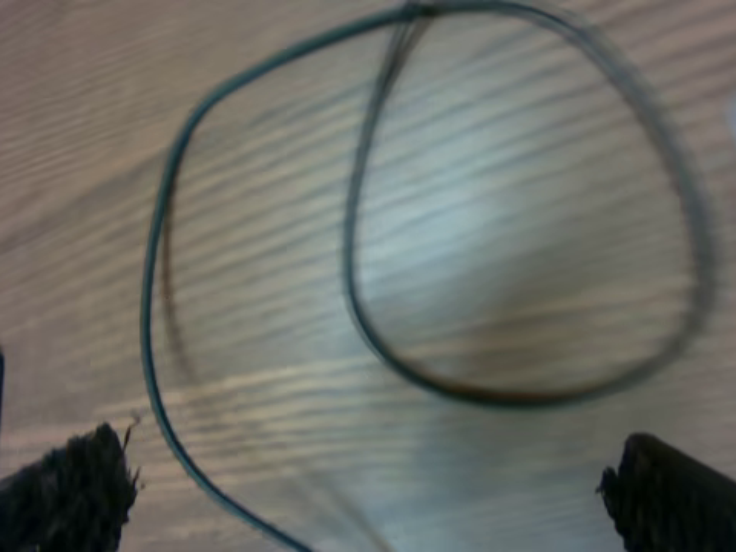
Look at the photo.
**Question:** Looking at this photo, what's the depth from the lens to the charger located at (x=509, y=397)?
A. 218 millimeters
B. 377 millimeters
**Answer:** A.

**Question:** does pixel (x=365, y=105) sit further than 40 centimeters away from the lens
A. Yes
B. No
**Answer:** B.

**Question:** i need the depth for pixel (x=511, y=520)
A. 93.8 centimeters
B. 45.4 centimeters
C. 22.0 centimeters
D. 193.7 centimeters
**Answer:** C.

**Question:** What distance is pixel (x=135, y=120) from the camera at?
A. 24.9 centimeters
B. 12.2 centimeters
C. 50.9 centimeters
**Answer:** A.

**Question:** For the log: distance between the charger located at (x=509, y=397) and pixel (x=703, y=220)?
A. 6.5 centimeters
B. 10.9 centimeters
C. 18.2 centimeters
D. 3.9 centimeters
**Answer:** B.

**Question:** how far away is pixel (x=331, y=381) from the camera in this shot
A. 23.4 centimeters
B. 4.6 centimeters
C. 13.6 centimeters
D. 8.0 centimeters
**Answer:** A.

